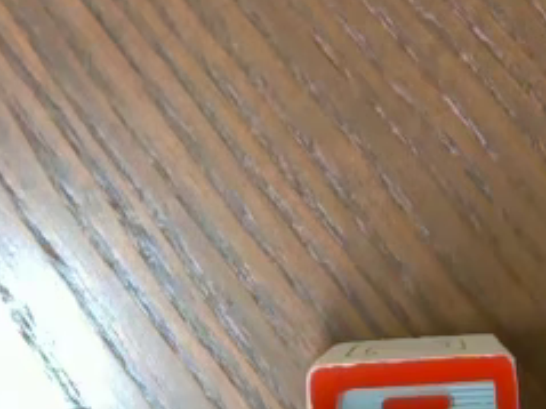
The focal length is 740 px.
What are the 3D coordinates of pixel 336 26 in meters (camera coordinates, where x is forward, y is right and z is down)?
(0.140, 0.012, -0.034)

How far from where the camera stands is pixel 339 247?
137 mm

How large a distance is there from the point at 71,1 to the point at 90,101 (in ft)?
0.07

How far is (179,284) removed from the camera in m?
0.14

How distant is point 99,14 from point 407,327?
0.273ft

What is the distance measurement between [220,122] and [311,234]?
2.7 centimetres

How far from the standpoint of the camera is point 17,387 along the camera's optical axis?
0.15 metres

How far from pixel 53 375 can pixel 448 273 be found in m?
0.07

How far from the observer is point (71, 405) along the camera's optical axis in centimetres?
14.4

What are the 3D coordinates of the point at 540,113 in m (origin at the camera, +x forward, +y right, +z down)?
(0.131, 0.050, -0.017)

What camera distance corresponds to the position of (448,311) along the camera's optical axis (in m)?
0.13

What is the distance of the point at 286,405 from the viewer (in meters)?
0.14

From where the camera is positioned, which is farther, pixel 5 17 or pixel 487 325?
pixel 5 17

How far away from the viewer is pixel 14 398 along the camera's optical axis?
146 millimetres

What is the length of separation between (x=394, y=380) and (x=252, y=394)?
0.04 meters

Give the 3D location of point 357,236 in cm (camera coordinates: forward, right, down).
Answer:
(13.6, 1.6, 0.6)

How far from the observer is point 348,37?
0.457 feet

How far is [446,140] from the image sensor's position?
0.13 meters

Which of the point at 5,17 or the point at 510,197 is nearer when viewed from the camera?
the point at 510,197

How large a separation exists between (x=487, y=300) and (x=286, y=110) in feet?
0.17
